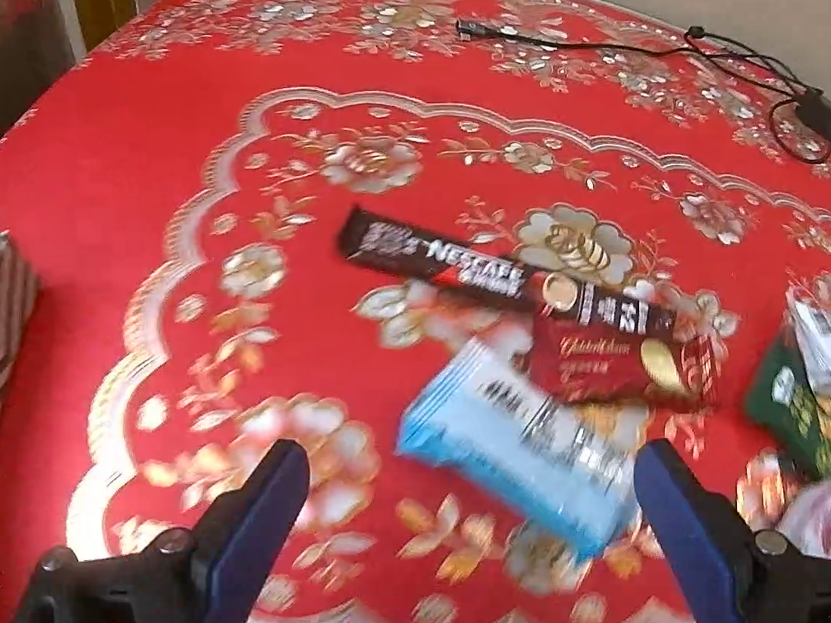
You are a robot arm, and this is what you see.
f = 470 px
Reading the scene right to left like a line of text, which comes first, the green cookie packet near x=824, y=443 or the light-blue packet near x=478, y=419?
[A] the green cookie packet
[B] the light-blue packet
[A] the green cookie packet
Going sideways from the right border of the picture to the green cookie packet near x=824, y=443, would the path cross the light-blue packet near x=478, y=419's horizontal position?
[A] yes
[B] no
[B] no
